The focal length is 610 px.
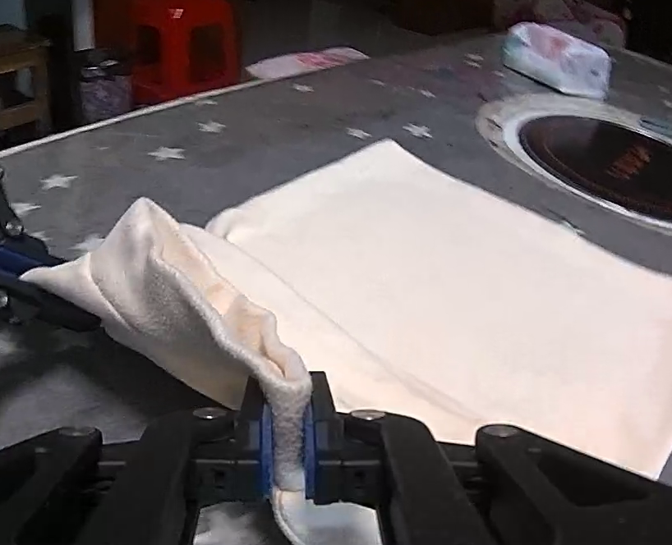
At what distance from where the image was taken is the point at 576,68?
26.28 inches

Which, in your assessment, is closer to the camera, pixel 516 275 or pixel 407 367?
pixel 407 367

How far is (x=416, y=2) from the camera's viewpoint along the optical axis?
3.63m

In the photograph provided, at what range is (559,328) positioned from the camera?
309 mm

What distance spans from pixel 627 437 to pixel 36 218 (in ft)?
1.17

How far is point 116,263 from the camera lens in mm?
178

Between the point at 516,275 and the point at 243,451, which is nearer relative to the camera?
the point at 243,451

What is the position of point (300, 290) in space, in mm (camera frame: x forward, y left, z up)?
(315, 18, -9)

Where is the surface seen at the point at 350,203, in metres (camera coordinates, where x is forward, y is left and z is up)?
(0.390, -0.009, 0.044)

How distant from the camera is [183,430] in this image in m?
0.09

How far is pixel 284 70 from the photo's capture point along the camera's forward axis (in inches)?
45.68

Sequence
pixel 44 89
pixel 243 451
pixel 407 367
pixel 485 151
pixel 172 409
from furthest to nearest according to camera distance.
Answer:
1. pixel 44 89
2. pixel 485 151
3. pixel 407 367
4. pixel 172 409
5. pixel 243 451

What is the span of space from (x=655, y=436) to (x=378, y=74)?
52.0 cm

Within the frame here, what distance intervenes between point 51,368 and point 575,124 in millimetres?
560

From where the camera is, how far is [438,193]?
1.368 ft

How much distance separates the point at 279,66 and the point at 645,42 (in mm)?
4094

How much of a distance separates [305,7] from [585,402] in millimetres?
4146

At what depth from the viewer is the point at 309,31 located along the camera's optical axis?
3.41 m

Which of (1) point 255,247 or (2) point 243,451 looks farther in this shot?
(1) point 255,247

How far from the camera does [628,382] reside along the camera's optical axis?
0.28 m

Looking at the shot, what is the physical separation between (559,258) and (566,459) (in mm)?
305

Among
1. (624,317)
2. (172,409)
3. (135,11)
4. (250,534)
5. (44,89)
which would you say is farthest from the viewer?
(135,11)

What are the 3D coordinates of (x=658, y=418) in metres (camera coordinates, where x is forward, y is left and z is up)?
(0.256, -0.154, -0.070)
